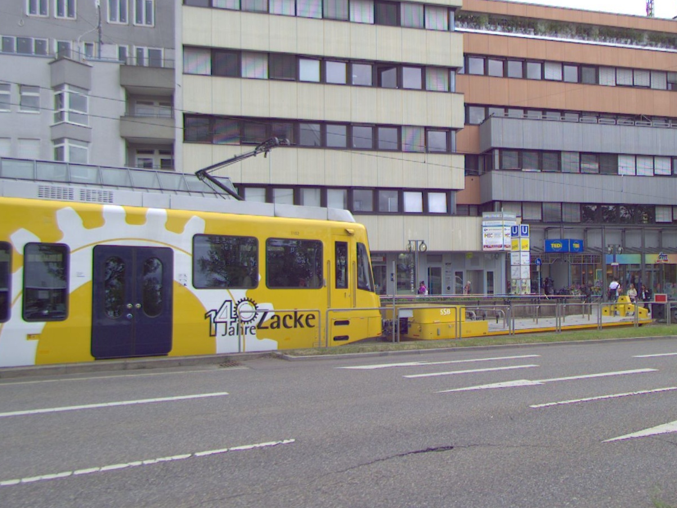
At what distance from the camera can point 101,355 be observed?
11.8 metres

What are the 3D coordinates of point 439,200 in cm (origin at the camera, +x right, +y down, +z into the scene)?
(654, -331, 3541)

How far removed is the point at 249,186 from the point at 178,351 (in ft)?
74.2

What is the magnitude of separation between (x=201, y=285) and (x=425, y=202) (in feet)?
79.9

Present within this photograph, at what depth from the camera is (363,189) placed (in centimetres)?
3686

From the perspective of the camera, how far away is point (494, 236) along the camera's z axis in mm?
34457

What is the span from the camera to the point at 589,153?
4456 centimetres

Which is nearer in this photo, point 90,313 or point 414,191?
point 90,313

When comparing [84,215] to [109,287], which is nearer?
[84,215]

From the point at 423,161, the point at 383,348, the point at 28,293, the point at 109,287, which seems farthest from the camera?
the point at 423,161

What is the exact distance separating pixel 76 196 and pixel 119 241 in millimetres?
1195

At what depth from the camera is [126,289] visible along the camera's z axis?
12.0 meters

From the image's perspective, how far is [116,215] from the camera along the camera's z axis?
1203 centimetres

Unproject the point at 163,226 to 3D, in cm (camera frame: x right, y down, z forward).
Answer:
(-375, -57, 1244)

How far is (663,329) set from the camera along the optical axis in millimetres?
17242

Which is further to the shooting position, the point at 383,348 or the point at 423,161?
the point at 423,161

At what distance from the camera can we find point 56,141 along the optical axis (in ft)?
106

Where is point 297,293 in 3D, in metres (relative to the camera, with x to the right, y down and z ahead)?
(-0.98, 0.94, 13.77)

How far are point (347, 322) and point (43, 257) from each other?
6859mm

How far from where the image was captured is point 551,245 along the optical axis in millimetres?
37364

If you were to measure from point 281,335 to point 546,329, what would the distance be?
8301mm

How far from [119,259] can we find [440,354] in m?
8.30

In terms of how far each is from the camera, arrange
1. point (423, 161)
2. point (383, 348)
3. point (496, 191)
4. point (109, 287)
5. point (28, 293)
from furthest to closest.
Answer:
1. point (496, 191)
2. point (423, 161)
3. point (109, 287)
4. point (383, 348)
5. point (28, 293)
